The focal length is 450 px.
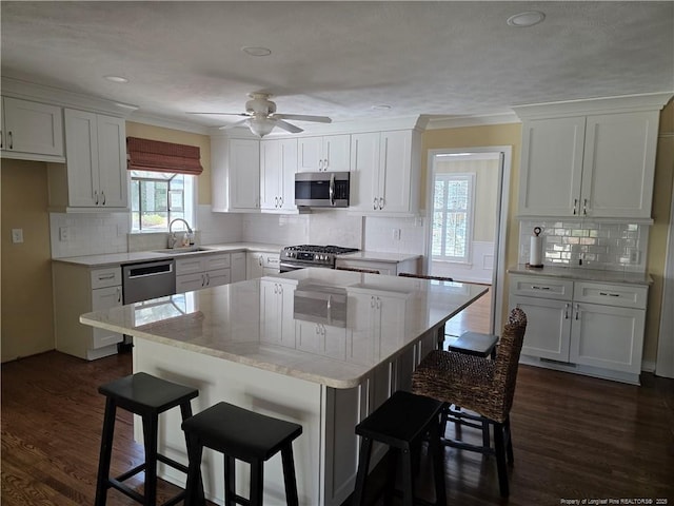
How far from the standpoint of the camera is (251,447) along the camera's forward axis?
1.56 meters

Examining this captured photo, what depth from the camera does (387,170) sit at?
4941mm

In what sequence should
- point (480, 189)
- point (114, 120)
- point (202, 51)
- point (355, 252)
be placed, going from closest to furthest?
point (202, 51), point (114, 120), point (355, 252), point (480, 189)

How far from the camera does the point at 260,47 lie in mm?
2701

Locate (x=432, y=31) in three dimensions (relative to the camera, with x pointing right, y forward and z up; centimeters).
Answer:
(51, 240, 119)

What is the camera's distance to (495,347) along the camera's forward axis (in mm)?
2939

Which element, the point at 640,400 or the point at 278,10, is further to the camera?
the point at 640,400

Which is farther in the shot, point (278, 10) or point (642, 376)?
point (642, 376)

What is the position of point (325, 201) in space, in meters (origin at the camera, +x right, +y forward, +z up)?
(-0.13, 5.25, 0.60)

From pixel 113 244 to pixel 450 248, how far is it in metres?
6.07

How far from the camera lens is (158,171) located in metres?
5.17

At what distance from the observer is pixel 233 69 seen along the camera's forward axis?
10.3ft

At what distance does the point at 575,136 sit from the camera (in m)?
3.97

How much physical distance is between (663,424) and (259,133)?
11.7 ft

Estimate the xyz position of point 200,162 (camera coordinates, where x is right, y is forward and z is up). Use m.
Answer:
(-1.74, 5.73, 1.15)

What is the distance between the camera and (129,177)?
4852mm

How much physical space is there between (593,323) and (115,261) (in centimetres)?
430

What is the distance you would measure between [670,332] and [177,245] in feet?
17.0

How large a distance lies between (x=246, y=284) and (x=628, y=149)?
11.0ft

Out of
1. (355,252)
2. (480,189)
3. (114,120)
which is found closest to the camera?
(114,120)

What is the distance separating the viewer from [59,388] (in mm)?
3508

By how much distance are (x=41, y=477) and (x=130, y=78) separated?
2765 millimetres

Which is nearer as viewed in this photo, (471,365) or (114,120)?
(471,365)
